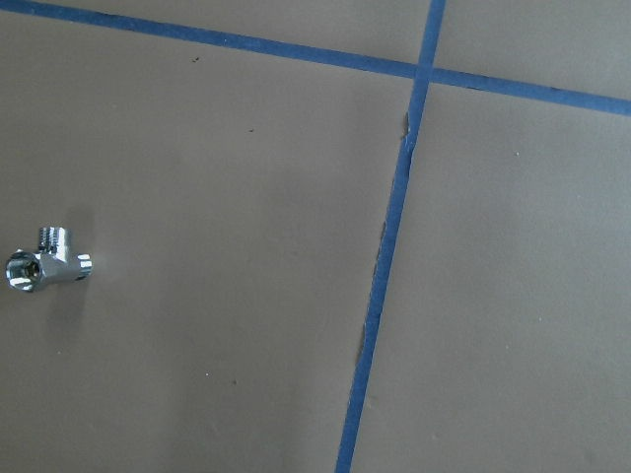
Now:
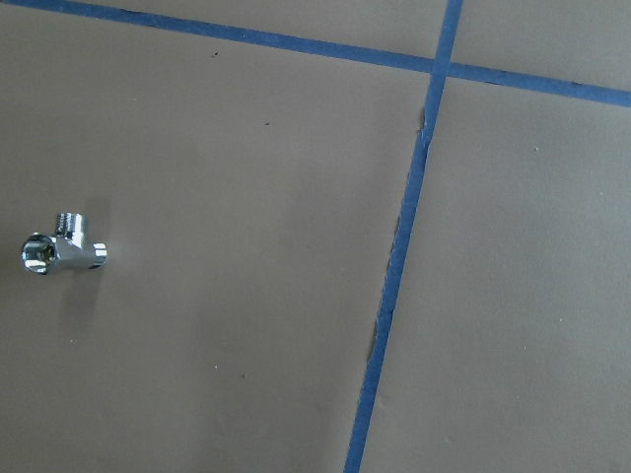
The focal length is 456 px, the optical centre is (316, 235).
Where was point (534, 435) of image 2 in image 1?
[516, 428]
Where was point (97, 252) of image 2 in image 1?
[81, 264]
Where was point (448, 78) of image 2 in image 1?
[431, 83]
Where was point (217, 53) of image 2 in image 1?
[198, 58]
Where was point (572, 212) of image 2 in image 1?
[551, 215]
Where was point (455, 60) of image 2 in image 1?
[437, 65]
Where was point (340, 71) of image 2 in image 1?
[324, 77]
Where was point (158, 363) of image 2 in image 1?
[148, 372]
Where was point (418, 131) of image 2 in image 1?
[402, 137]
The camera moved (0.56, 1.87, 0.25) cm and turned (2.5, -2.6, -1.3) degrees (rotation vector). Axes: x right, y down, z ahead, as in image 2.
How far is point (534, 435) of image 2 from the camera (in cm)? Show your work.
Match in image 1: (516, 428)
Lens distortion: small
With the camera's turn undone = (516, 428) rotated by (-2.5, 2.6, 1.3) degrees = (541, 461)
Disparity in y = 461 - 435 = 26 px
Pixels from centre = 461 - 235 = 226 px
Depth = (focal length * move down - pixels from centre * move ahead) / disparity = (456 * 1.87 - 226 * 0.25) / 26 = (852.72 - 56.5) / 26 = 796.22 / 26 = 30.6 cm
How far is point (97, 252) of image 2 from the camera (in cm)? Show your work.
Match in image 1: (81, 264)
Lens distortion: small
With the camera's turn undone = (81, 264) rotated by (-2.5, 2.6, 1.3) degrees = (105, 278)
Disparity in y = 278 - 252 = 26 px
Pixels from centre = 278 - 235 = 43 px
Depth = (focal length * move down - pixels from centre * move ahead) / disparity = (456 * 1.87 - 43 * 0.25) / 26 = (852.72 - 10.75) / 26 = 841.97 / 26 = 32.4 cm
